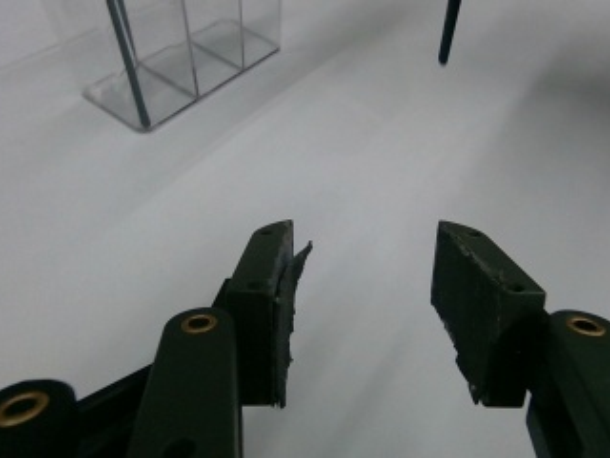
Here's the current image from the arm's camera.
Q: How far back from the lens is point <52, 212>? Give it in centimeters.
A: The camera is 20.9 centimeters from point <52, 212>.
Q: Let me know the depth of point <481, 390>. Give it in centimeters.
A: The depth is 7.6 centimeters.
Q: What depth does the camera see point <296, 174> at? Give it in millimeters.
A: 233 millimeters from the camera.
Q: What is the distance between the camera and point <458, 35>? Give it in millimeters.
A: Maybe 334 millimeters.
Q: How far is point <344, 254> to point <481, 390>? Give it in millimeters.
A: 131 millimeters
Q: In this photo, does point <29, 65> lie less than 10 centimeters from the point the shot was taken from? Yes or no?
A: no
